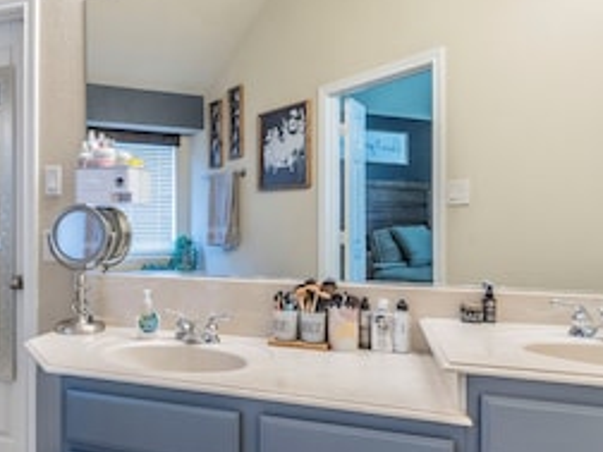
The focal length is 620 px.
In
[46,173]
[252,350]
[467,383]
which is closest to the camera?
[467,383]

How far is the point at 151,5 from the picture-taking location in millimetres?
2178

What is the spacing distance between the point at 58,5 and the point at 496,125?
161 cm

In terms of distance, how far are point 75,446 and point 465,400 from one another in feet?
3.21

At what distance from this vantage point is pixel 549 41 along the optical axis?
1954mm

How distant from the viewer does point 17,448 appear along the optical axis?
242 centimetres

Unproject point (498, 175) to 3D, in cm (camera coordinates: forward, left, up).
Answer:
(198, -54, 15)

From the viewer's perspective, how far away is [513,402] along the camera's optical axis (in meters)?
1.39

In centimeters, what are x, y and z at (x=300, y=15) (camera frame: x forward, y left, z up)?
(211, 3, 71)

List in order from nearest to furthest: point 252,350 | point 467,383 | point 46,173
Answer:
point 467,383, point 252,350, point 46,173

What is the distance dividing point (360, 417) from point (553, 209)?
2.98 ft

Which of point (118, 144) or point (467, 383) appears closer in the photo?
point (467, 383)

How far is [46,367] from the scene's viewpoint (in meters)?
1.56

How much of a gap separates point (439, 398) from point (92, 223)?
4.00ft

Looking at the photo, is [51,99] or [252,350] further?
[51,99]

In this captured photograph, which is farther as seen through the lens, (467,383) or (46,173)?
(46,173)

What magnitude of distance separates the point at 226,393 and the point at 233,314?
0.66 meters

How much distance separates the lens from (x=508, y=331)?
1874 millimetres

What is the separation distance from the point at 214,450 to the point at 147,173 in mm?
1067

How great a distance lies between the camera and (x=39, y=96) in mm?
2232

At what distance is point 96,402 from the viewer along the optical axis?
1.56 m

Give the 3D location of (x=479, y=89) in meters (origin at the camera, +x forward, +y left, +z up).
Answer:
(1.98, -0.49, 0.40)

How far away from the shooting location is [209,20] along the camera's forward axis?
7.11 feet
